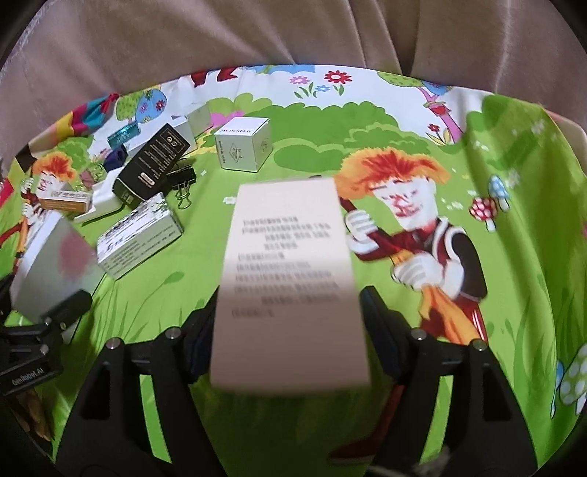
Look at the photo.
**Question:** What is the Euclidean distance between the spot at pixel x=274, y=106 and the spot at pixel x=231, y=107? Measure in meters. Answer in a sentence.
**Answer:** The spot at pixel x=274, y=106 and the spot at pixel x=231, y=107 sit about 0.075 meters from each other.

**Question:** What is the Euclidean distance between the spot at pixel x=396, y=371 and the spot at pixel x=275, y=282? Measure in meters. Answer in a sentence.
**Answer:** The spot at pixel x=396, y=371 and the spot at pixel x=275, y=282 sit about 0.054 meters from each other.

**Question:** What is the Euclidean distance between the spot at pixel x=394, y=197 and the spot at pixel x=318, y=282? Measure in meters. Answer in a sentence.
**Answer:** The spot at pixel x=394, y=197 and the spot at pixel x=318, y=282 sit about 0.127 meters from each other.

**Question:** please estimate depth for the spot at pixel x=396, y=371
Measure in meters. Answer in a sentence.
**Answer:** The spot at pixel x=396, y=371 appears at a camera distance of 0.060 meters.

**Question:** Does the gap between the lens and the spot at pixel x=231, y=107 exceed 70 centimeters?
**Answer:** No

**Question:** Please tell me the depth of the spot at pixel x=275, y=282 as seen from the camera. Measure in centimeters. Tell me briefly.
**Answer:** The depth of the spot at pixel x=275, y=282 is 7.7 centimeters.

